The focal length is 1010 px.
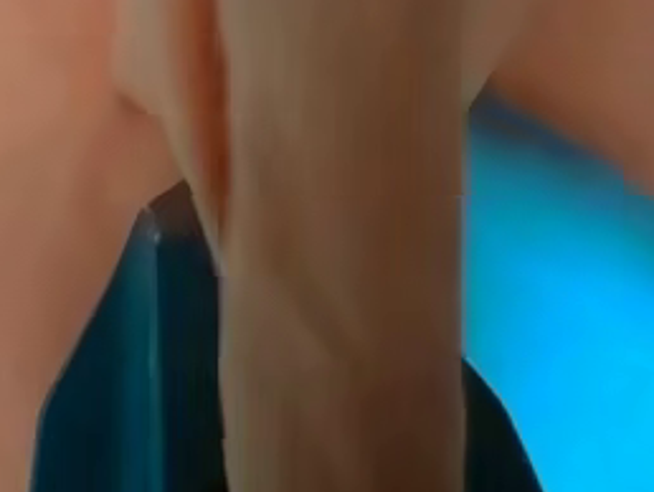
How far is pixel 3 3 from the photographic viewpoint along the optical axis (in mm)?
106

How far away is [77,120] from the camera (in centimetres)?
10.4

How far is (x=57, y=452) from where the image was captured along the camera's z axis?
0.066 meters

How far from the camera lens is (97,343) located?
7.4cm

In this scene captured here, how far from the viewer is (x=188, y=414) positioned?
0.071m

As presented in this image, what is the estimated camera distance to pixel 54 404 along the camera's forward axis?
0.069m
